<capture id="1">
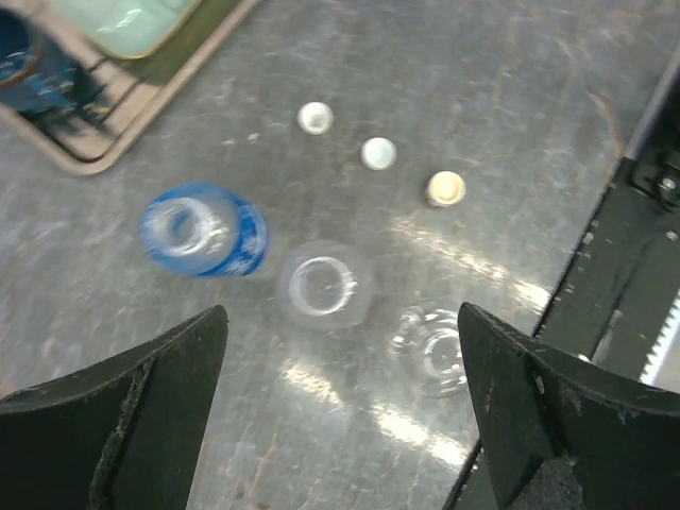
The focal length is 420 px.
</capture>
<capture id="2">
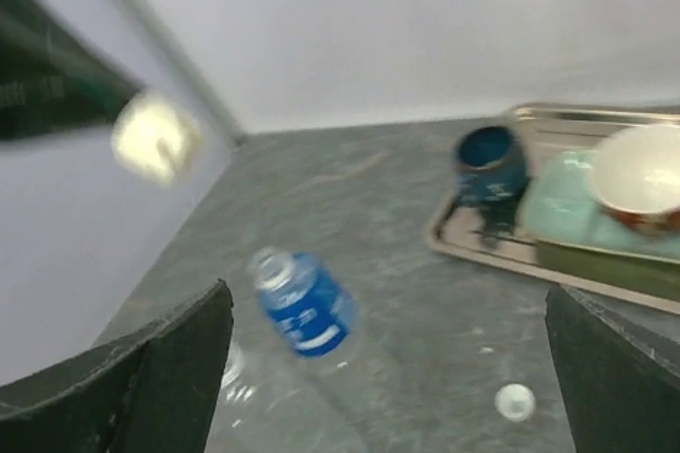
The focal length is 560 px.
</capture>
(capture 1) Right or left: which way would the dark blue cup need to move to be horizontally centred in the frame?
right
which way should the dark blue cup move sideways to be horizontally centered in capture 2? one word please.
left
